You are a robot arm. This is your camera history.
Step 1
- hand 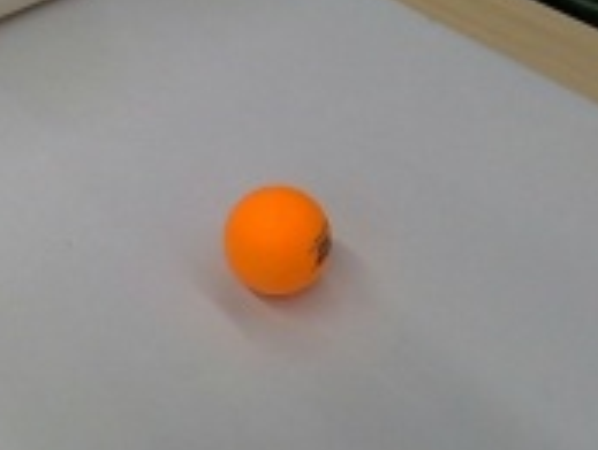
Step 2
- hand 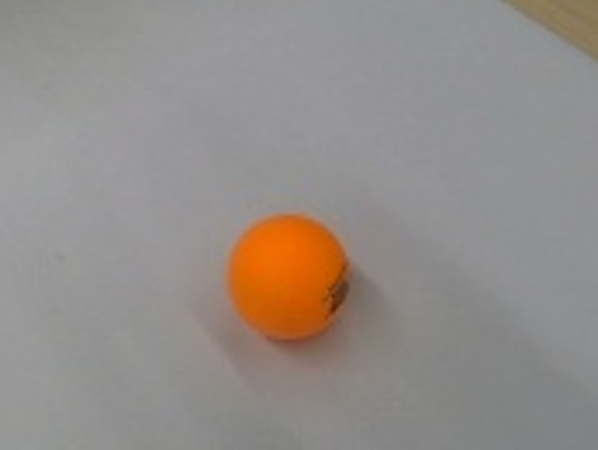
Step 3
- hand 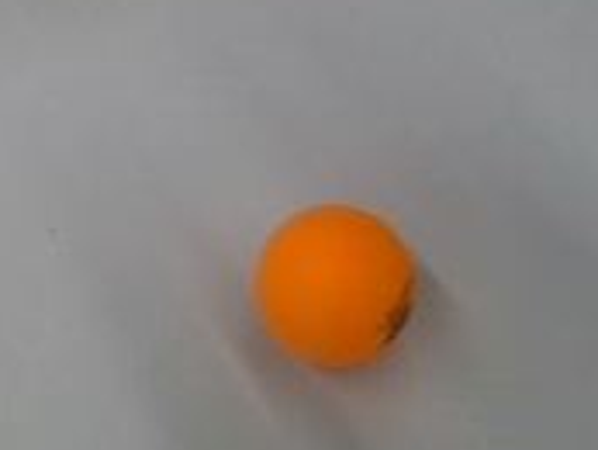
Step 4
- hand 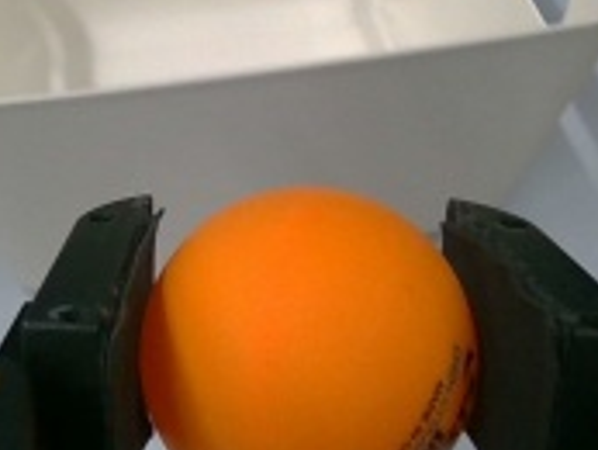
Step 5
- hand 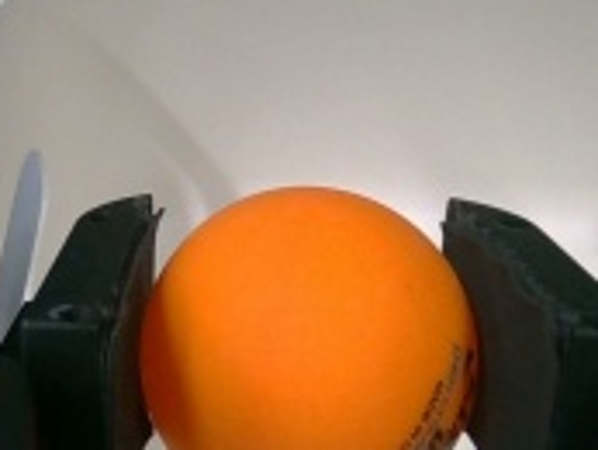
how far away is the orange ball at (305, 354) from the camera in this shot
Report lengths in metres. 0.078 m
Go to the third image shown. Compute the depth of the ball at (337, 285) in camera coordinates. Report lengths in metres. 0.176 m
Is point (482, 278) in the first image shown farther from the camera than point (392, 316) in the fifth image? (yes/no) yes
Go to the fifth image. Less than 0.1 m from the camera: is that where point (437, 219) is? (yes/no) no
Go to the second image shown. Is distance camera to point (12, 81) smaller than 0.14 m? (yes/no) no
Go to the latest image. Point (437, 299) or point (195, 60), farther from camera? point (195, 60)
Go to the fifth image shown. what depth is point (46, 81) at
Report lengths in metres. 0.215 m
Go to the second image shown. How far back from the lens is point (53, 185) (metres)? 0.284 m
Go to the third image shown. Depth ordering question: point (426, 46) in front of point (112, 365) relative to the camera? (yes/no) no
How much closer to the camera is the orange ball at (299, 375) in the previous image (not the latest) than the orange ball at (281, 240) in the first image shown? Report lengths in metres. 0.185 m
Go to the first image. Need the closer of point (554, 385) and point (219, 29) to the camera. point (554, 385)
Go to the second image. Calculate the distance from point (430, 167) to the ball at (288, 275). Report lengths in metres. 0.096 m
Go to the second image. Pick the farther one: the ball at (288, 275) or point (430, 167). point (430, 167)
